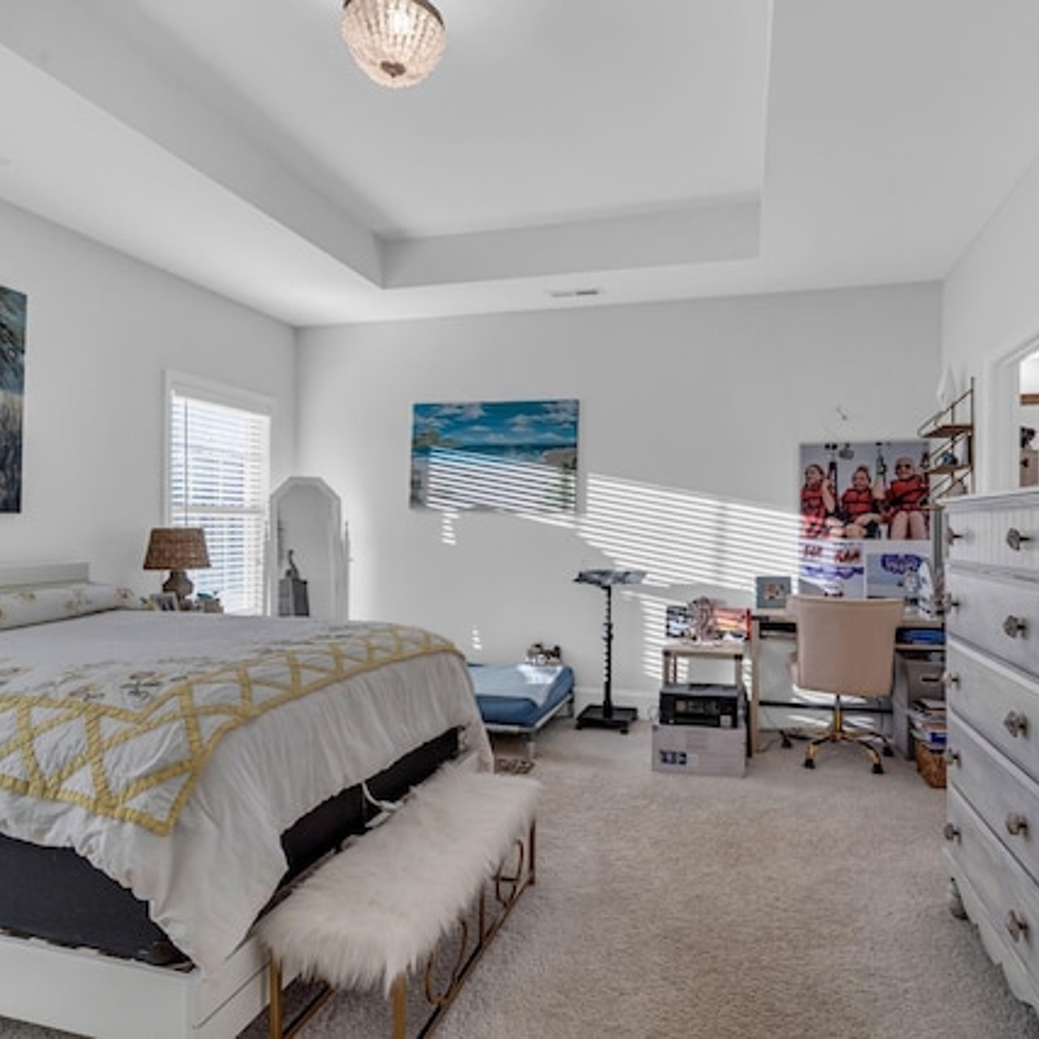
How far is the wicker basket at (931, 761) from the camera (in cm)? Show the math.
Opposite edges: (916, 740), (943, 789)
Physical span ≈ 27.2 cm
Apparent span = √((943 - 916)² + (789 - 740)²) = 56 px
Focal length ≈ 730 px
Depth = focal length × physical span / apparent span = 730 × 27.2 / 56 = 354.6 cm
